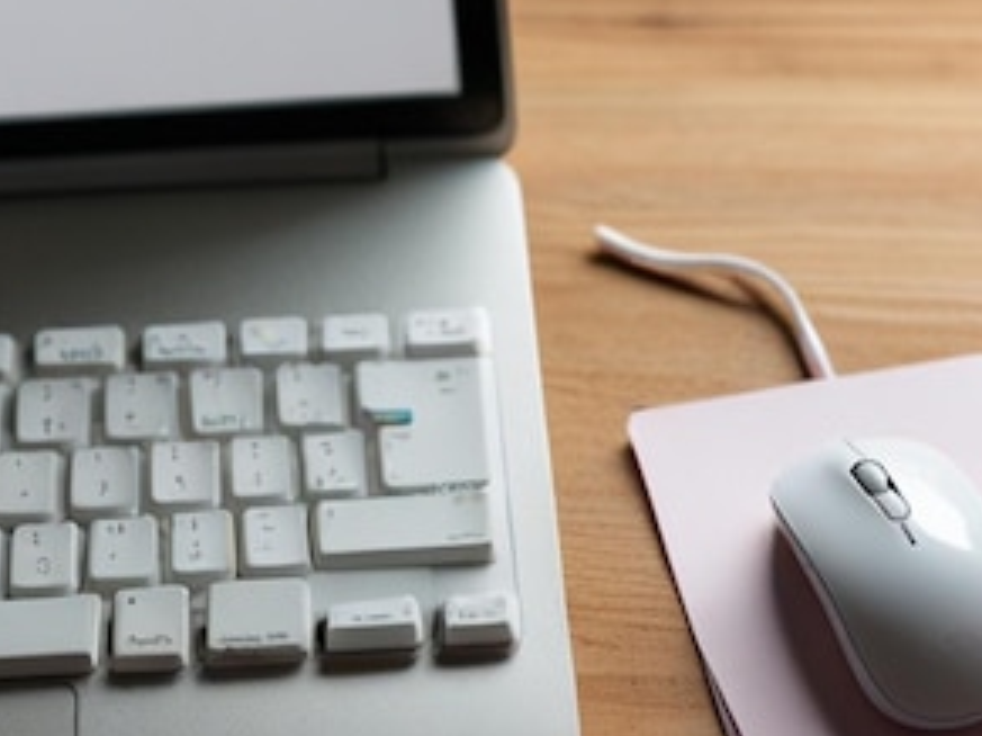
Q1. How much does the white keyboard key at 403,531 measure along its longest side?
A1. 0.046 m

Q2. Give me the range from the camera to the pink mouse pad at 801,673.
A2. 0.982 m

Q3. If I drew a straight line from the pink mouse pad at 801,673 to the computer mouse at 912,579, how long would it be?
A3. 0.047 m

